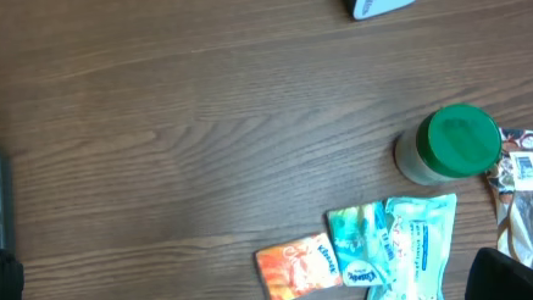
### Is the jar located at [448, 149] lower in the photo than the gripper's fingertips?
No.

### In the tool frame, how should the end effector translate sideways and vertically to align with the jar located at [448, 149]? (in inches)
7.6 in to the right; 3.8 in down.

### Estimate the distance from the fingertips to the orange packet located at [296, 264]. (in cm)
30.7 cm.

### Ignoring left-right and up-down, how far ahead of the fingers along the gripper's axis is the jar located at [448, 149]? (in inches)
9.4 in.

